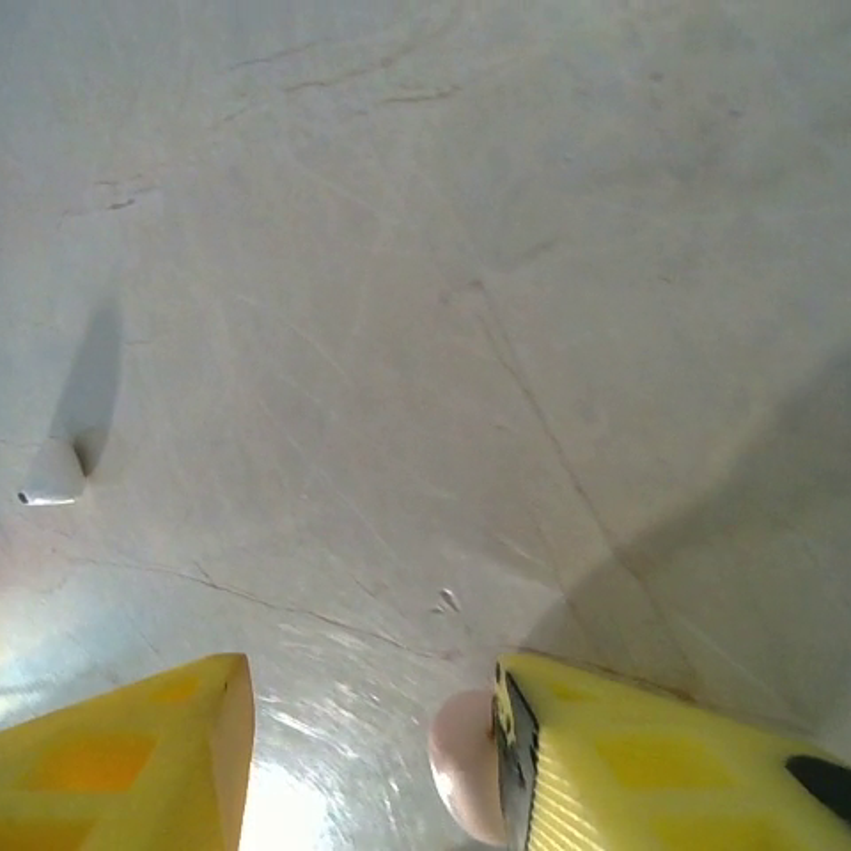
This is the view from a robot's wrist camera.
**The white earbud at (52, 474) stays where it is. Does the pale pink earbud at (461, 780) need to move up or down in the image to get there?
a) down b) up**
b

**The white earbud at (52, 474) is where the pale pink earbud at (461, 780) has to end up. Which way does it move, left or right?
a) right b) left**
b

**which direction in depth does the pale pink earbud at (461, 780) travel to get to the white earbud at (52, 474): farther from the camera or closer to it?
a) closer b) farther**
b

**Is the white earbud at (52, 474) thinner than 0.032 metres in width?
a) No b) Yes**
b

